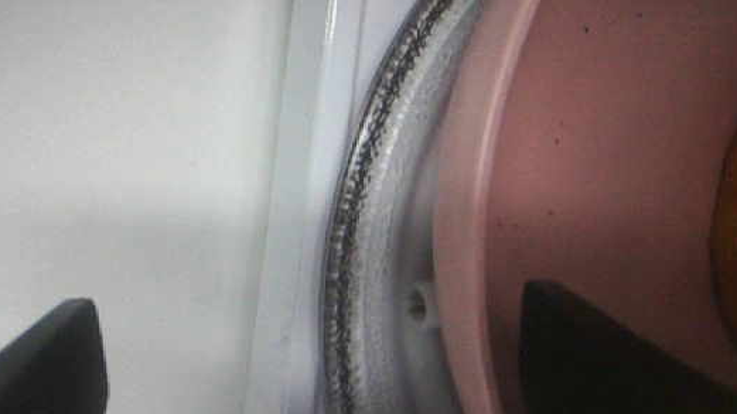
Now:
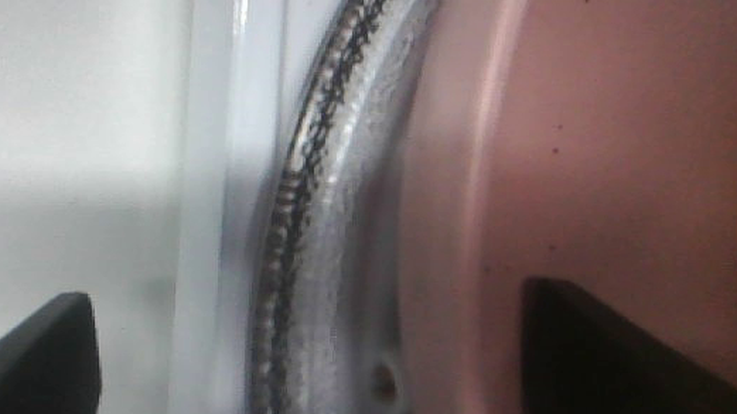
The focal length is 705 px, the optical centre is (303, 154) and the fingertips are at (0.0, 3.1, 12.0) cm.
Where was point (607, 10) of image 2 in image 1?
[603, 39]
